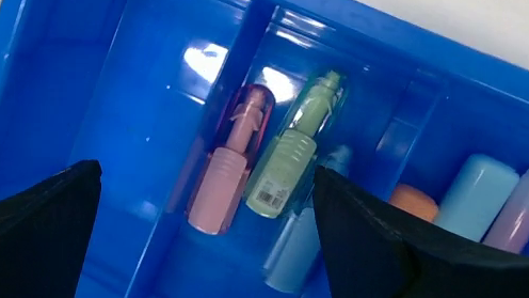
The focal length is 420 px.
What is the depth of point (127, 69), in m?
0.248
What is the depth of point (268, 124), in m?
0.233
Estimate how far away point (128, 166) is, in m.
0.255
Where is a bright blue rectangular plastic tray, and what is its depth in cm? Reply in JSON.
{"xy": [133, 24], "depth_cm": 24.4}
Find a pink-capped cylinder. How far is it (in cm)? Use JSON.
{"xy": [214, 203], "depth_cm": 23.1}
